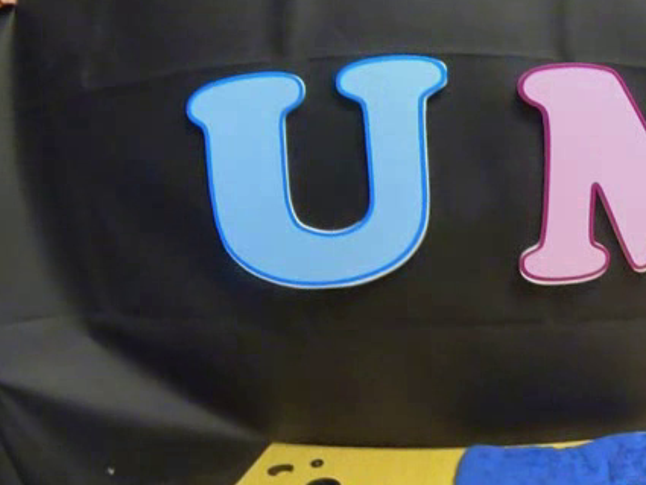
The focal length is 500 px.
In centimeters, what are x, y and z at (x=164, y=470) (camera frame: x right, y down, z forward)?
(-31.7, 42.8, 75.0)

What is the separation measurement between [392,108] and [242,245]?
266mm

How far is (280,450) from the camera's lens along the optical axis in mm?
785

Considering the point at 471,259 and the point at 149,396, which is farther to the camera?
the point at 149,396

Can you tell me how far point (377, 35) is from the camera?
56.2cm

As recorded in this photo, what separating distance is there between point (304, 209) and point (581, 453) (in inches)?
21.73

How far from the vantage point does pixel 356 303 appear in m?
0.627

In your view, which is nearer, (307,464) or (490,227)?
(490,227)

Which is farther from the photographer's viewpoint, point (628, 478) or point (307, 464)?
point (307, 464)

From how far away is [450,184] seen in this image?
55.8 cm

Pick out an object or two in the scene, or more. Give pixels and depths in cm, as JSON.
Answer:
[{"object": "black cloth wall", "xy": [505, 330], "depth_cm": 58.6}]

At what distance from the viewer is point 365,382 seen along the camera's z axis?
661 mm

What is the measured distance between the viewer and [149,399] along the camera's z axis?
0.737 metres

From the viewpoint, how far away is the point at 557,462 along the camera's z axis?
0.565 meters

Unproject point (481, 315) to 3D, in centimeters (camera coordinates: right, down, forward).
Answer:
(19.9, 10.6, 58.9)

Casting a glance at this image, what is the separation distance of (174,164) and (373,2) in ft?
1.153

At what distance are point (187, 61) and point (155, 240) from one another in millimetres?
281

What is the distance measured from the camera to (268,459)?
75.6 centimetres
